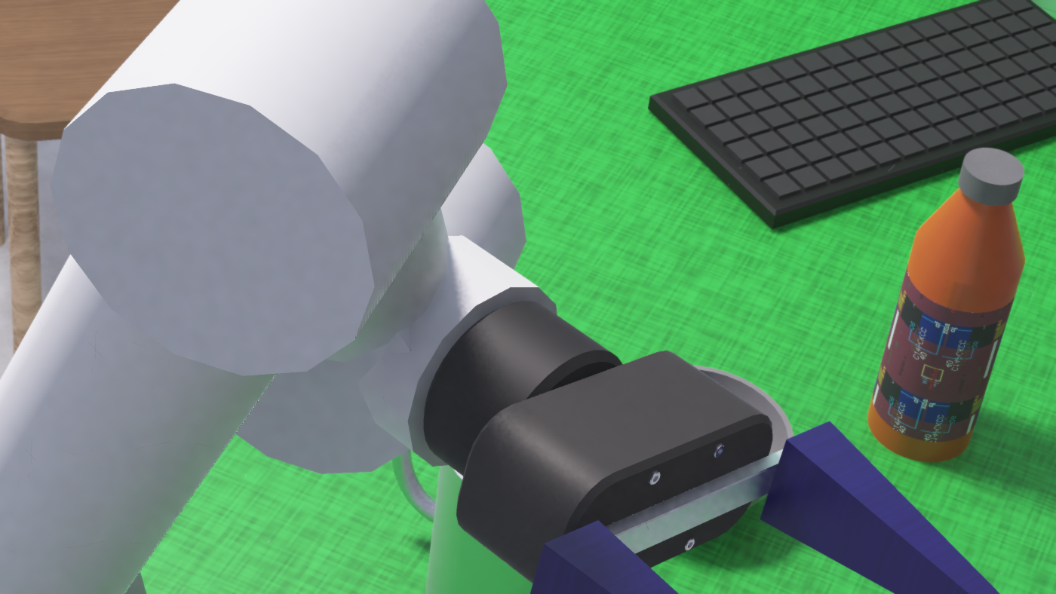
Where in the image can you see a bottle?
(951,314)

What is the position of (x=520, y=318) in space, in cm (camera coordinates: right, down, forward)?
(-0.2, 0.7, 84.3)

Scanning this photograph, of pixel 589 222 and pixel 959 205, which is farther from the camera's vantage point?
pixel 589 222

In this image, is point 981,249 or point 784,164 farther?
point 784,164

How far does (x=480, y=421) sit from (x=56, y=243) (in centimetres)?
191.5

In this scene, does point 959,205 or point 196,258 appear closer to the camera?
point 196,258

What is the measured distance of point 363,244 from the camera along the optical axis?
64.9 centimetres

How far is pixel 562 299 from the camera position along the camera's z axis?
1349 mm

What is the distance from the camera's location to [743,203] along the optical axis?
4.702 feet

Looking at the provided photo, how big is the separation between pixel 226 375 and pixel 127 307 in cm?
5.1

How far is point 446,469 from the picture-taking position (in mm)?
1099

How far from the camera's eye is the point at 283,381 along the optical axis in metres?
0.871

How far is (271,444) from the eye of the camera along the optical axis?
89.3cm

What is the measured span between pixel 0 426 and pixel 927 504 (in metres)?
0.604

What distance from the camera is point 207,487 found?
1.208 metres

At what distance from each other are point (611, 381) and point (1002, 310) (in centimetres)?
44.2

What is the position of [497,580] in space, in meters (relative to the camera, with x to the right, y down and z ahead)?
(-0.014, 0.130, 1.108)

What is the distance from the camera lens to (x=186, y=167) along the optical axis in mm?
655
